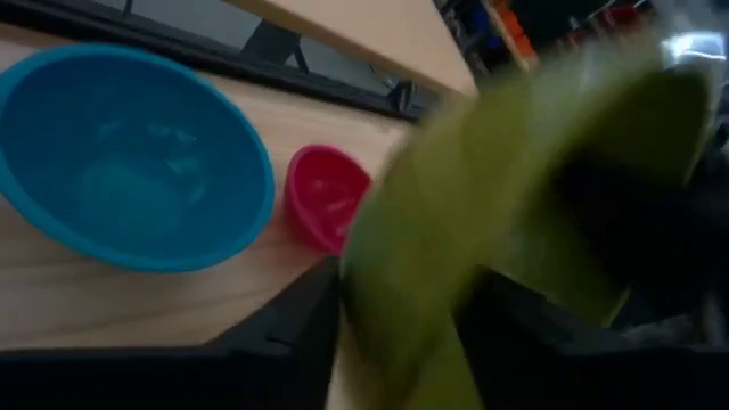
<question>Hooking the blue bowl at (138, 175) and towing it rightward across the picture would take it which way, away from the centre or toward the centre?</question>
<answer>Toward the centre.</answer>
<question>After a horizontal flip (left swapped with right), which half of the image would the blue bowl at (138, 175) be in, right or left?</question>
<answer>Right.</answer>
